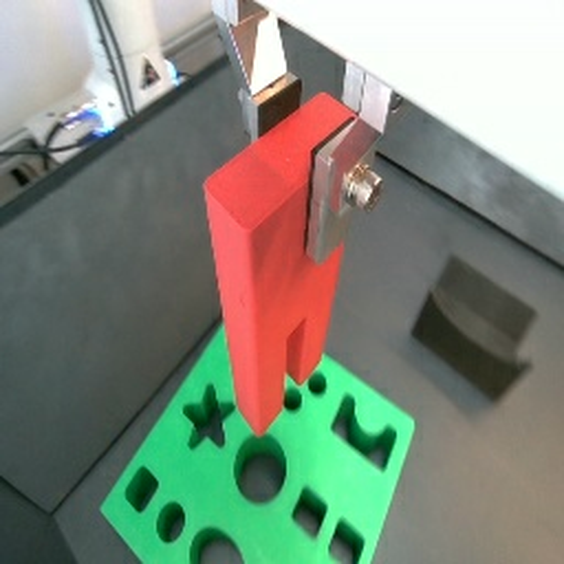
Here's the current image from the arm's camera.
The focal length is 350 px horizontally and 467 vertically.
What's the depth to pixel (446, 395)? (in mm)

432

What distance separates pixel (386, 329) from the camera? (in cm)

47.7

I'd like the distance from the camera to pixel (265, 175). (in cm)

12.6

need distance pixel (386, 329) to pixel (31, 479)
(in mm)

438

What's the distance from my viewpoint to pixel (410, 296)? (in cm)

50.3

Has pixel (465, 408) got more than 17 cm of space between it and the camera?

Yep.

